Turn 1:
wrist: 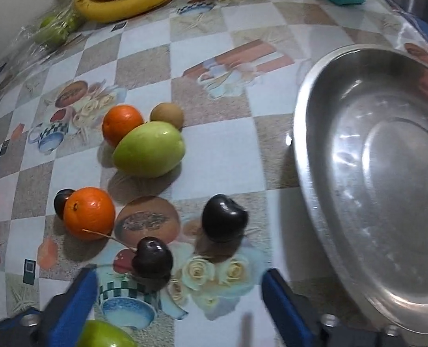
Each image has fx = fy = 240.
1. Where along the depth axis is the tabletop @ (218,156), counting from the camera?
About 7.1 in
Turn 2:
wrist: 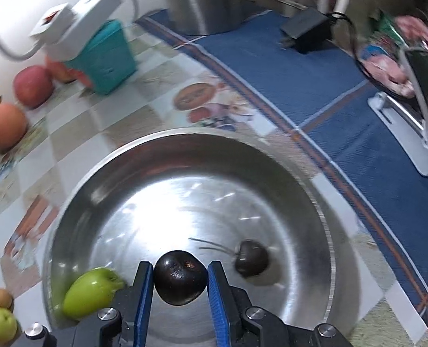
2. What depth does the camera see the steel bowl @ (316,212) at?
About 6.4 in
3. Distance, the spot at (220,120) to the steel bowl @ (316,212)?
About 5.4 in
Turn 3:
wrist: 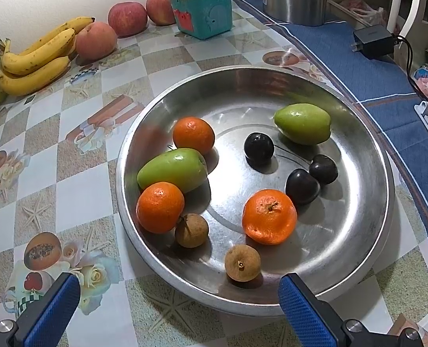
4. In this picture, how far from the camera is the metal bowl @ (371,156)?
About 7.4 in
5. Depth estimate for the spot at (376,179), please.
About 7.0 in
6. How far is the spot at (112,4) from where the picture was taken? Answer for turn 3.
About 14.8 in
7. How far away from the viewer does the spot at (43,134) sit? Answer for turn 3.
About 10.7 in
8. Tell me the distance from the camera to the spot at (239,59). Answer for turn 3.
About 12.1 in
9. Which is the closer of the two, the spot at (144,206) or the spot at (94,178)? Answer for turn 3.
The spot at (144,206)
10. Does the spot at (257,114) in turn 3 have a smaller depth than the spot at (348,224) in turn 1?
No
